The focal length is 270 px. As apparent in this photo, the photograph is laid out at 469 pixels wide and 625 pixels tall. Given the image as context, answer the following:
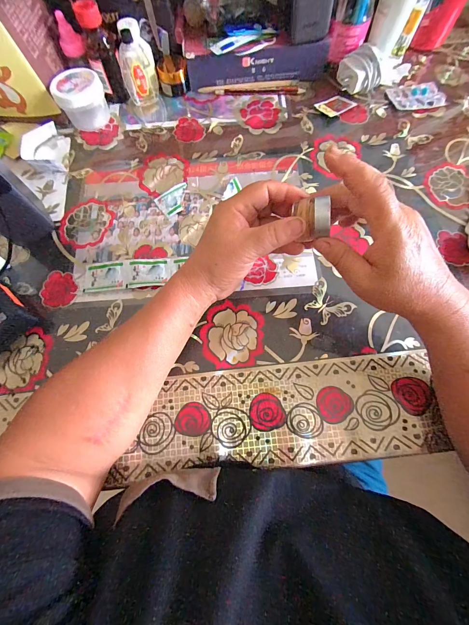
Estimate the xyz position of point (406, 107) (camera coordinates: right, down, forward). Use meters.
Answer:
(0.258, -0.308, 0.408)

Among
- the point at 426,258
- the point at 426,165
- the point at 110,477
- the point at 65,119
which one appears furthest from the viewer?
the point at 65,119

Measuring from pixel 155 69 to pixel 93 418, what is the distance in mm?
487

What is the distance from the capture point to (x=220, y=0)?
14.44 inches

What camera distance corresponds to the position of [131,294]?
0.332m

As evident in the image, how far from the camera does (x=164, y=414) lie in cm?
28.5

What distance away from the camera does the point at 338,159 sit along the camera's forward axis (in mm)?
185

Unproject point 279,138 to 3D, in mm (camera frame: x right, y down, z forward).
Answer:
(66, -259, 404)

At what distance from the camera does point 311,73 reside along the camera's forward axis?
0.427 metres

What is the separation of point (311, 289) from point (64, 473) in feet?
0.967

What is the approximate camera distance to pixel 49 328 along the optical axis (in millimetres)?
319

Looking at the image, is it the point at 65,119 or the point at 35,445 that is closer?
the point at 35,445

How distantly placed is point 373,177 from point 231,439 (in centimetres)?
25.6

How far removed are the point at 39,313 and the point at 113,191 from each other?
189 millimetres

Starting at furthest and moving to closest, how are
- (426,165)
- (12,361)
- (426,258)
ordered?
1. (426,165)
2. (12,361)
3. (426,258)

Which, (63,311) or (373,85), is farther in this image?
(373,85)

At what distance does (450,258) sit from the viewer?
0.337m

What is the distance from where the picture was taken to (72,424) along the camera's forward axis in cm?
21.7

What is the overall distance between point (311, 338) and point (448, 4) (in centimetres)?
54.4

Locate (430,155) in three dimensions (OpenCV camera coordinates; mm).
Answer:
(277, -223, 385)

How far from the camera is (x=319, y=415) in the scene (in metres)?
0.281

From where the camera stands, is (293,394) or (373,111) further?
(373,111)

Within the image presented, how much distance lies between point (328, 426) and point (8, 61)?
1.887ft
